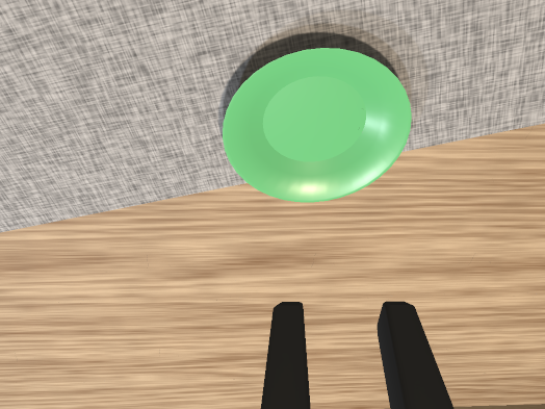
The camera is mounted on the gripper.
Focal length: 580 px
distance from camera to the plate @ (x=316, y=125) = 0.520 meters
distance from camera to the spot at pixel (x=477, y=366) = 0.840 meters
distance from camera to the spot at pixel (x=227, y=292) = 0.684 meters
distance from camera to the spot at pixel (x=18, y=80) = 0.475 meters
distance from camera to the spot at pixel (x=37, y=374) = 0.780 meters
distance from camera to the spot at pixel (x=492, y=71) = 0.498 meters
